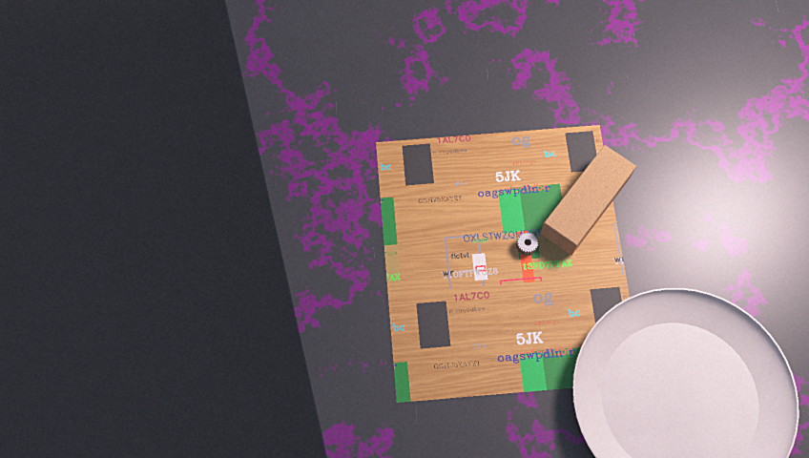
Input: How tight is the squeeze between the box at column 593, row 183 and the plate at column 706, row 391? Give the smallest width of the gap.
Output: About 8.1 centimeters.
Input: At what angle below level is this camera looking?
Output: About 69 degrees.
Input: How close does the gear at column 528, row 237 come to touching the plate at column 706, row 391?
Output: About 11.2 centimeters.
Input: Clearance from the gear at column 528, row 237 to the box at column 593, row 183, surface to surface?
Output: About 1.1 centimeters.
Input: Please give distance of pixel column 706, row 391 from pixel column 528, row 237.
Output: About 26.7 centimeters.
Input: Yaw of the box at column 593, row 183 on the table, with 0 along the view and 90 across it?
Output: About 39 degrees.
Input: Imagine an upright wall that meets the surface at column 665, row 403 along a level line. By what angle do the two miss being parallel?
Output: About 90 degrees.
